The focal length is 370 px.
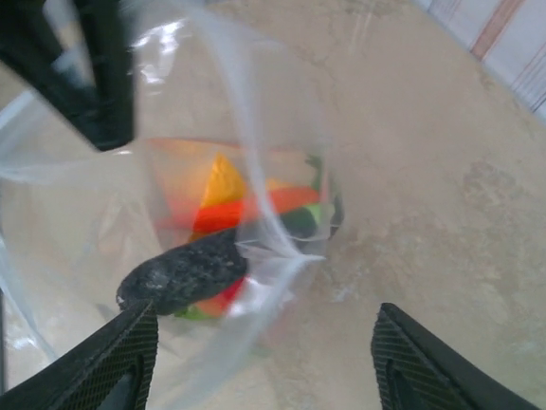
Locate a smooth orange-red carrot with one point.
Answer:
[247,208]

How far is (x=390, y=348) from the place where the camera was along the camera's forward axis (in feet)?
0.280

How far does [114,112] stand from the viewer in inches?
5.03

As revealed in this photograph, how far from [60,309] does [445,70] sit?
2.017 ft

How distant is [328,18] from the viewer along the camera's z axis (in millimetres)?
639

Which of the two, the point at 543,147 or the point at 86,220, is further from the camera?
the point at 543,147

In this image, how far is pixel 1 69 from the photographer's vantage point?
0.504m

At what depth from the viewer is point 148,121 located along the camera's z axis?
1.561 ft

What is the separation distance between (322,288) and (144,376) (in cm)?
30.5

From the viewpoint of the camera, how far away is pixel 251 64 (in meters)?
0.554

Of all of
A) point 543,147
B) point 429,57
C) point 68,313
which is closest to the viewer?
point 68,313

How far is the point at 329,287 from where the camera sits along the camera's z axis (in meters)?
0.381

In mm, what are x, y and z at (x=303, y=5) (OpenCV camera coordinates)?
(55, -356, 655)

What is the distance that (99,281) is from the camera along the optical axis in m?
0.362

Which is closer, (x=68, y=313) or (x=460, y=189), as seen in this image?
(x=68, y=313)

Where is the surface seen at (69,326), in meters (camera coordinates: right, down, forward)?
(-0.186, 0.111, 0.337)

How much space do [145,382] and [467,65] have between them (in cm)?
67.4

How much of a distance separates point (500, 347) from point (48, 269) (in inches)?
17.57
